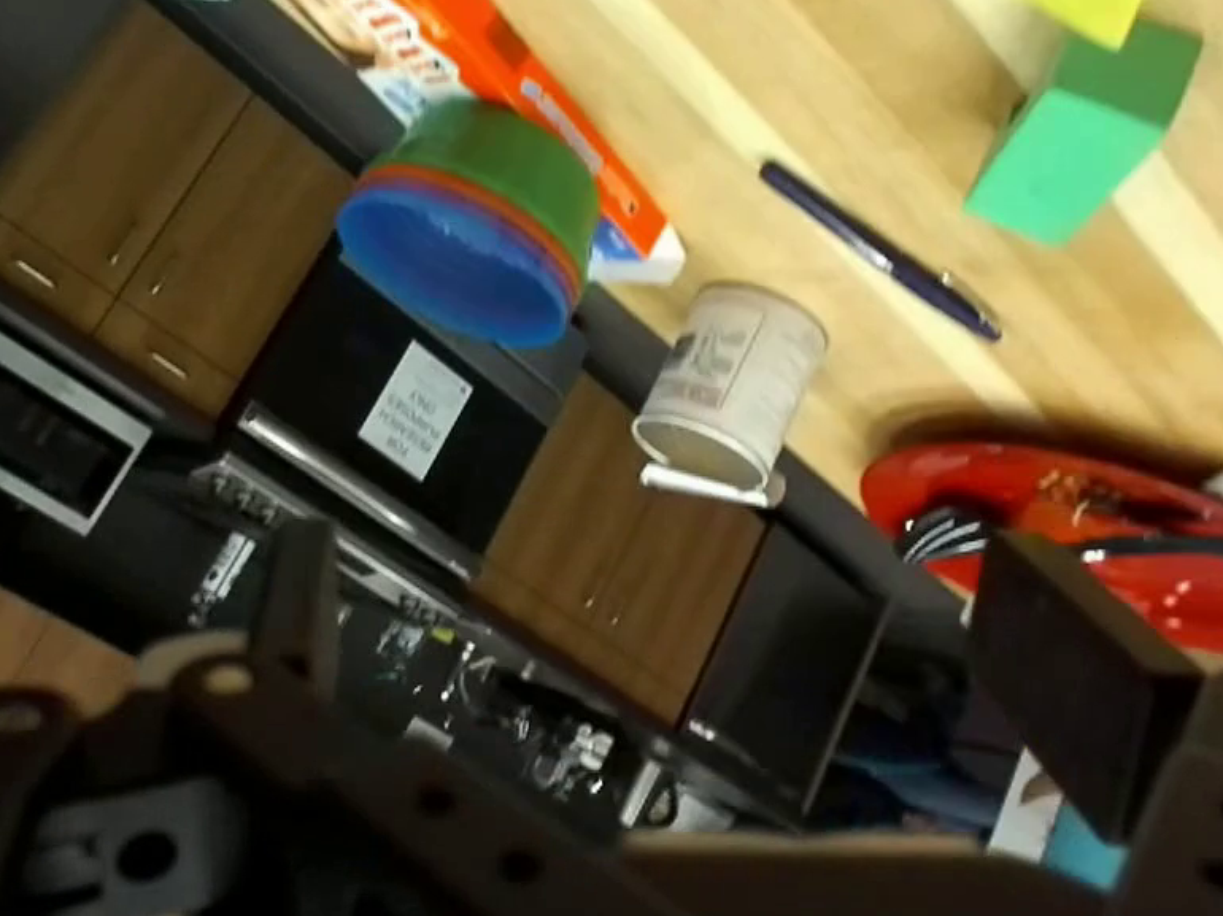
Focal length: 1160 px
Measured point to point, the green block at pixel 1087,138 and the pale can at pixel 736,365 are 0.25 m apart.
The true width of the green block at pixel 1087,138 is 0.04 m.
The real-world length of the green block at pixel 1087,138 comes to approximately 0.08 m.
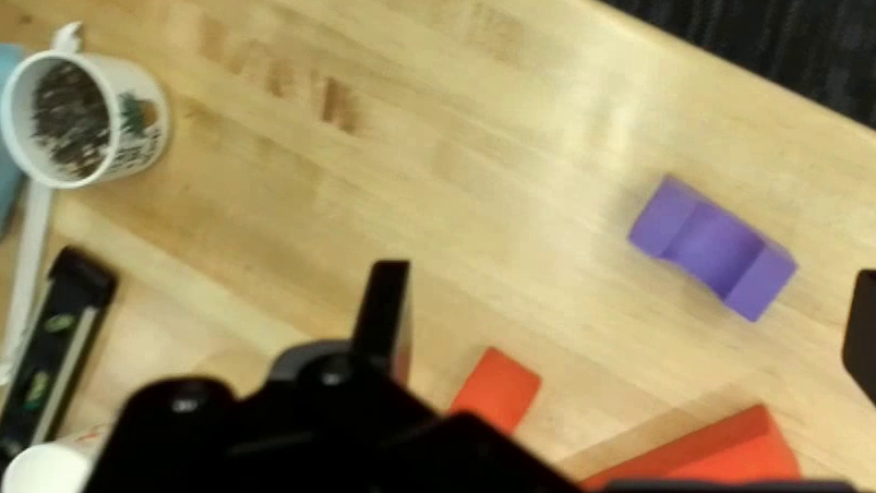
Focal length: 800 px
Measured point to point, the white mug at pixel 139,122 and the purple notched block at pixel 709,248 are 0.33 m apart.
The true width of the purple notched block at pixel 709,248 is 0.04 m.
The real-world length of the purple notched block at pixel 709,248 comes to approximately 0.08 m.
